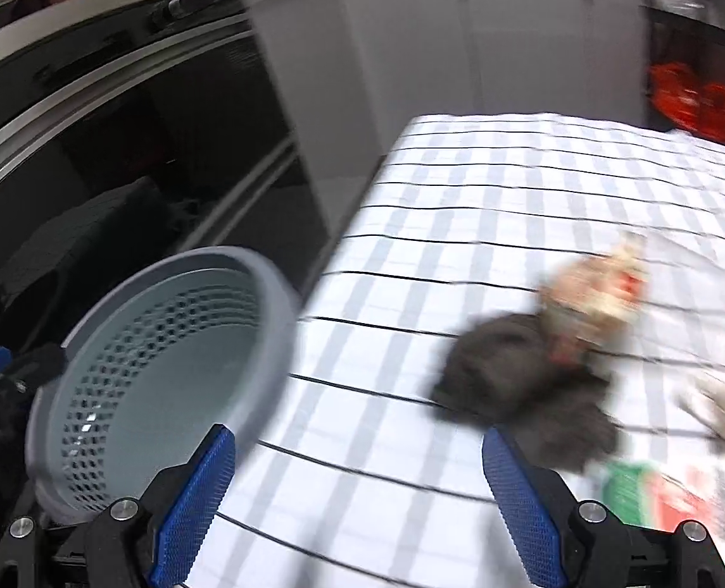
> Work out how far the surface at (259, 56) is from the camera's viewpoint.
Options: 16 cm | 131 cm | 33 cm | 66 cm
66 cm
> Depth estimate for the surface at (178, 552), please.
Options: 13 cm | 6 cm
6 cm
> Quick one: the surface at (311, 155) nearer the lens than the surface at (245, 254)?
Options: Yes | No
No
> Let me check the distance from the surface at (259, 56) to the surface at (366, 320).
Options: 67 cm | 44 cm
67 cm
